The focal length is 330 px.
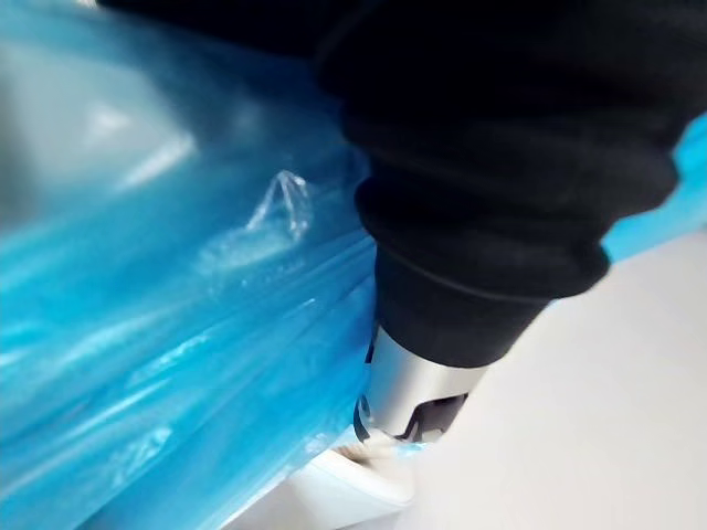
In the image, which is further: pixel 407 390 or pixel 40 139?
pixel 407 390

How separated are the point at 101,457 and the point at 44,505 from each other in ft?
0.048

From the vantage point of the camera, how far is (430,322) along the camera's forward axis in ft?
0.390

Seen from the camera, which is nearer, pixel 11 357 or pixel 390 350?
pixel 11 357

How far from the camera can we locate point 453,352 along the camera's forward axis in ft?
0.458

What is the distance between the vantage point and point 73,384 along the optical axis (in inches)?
3.23

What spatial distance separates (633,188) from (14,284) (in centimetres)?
16.4

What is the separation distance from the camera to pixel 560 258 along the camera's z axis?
4.95 inches

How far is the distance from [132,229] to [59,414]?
0.051 m

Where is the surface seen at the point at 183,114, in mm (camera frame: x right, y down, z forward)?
(-49, -45, 92)

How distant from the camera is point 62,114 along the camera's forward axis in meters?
0.074

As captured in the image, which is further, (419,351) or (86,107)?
(419,351)

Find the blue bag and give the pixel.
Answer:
(167,364)

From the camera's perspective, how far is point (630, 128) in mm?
103

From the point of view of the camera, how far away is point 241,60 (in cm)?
9.3

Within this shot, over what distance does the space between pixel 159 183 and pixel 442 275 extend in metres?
0.067

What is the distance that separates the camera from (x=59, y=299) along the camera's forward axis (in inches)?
2.76

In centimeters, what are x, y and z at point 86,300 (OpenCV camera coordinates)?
(-6.5, 0.6, 7.9)
